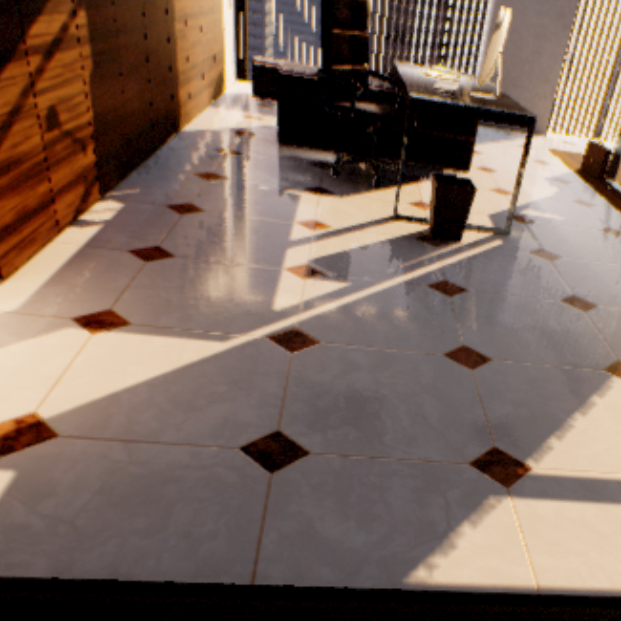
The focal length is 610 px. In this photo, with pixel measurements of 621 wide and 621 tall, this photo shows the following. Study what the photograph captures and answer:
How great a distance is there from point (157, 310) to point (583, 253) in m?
2.82

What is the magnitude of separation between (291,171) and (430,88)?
1.25 metres

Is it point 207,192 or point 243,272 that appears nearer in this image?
point 243,272

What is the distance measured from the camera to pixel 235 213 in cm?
405

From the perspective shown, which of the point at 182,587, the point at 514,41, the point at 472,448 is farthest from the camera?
the point at 514,41

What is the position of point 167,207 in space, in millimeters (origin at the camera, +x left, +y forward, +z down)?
(810, 4007, -569)

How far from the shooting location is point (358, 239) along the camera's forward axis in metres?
3.84

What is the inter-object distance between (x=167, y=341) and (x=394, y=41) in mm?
63413

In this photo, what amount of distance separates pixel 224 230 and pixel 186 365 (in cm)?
150

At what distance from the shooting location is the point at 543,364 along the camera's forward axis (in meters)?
2.61

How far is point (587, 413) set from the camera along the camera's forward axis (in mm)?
2261

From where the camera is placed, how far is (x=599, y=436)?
2.12 meters

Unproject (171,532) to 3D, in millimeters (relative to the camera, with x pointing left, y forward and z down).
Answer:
(368, 1633, 590)

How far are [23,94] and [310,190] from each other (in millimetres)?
2009

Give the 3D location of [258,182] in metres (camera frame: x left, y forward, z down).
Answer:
(0.33, 4.70, -0.86)

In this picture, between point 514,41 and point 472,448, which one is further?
point 514,41

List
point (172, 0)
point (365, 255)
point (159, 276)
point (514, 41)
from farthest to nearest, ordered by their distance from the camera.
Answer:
1. point (514, 41)
2. point (172, 0)
3. point (365, 255)
4. point (159, 276)

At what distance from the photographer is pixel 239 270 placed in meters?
3.26

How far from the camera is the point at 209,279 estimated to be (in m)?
3.12

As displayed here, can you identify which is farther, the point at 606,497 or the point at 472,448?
the point at 472,448

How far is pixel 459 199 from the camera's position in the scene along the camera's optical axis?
152 inches

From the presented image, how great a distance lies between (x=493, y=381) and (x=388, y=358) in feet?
1.48

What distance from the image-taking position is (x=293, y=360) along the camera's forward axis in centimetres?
249
